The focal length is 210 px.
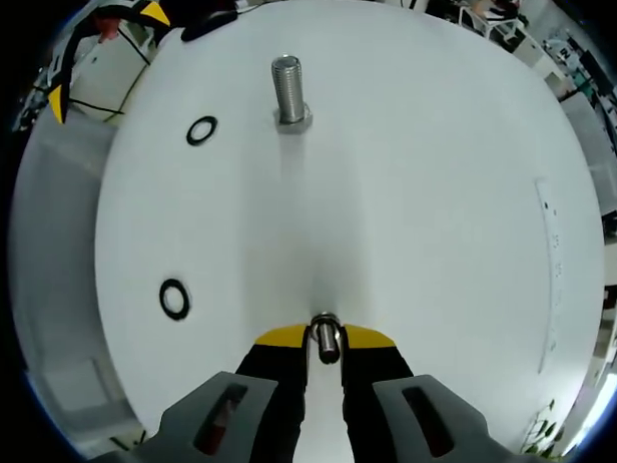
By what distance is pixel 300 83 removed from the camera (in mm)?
120

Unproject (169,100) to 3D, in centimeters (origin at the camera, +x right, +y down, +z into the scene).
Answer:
(-17.3, -16.1, 18.4)

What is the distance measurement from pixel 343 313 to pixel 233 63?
0.29 metres

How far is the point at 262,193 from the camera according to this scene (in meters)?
0.16

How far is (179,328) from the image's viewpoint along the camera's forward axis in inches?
5.55

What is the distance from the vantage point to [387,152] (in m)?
0.16

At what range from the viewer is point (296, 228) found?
151 millimetres

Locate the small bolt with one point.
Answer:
(327,335)

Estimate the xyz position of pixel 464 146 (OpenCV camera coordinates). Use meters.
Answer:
(0.157, -0.087, 0.161)

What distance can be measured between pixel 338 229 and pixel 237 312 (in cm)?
9.5

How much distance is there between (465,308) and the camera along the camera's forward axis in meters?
0.14

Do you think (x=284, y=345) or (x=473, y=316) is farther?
(x=473, y=316)

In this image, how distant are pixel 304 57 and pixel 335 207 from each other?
0.617 feet

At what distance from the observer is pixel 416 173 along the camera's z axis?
15.6 cm

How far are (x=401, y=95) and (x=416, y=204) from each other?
12.2cm

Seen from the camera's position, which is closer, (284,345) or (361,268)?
(284,345)

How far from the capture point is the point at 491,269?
0.14m

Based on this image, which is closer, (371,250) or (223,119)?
(371,250)
